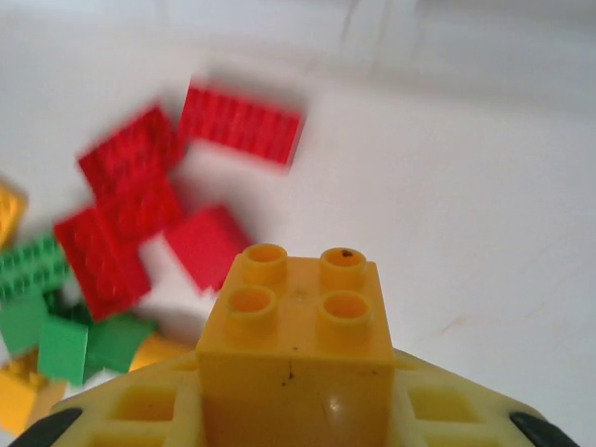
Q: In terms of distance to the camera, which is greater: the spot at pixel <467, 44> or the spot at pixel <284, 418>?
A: the spot at pixel <467, 44>
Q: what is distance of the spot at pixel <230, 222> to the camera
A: roughly 0.225m
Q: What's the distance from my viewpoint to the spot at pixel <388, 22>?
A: roughly 0.209m
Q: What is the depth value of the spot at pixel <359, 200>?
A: roughly 0.224m
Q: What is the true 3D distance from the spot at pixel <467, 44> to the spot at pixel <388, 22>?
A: roughly 0.042m
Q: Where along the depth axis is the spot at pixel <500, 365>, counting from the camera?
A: roughly 0.222m
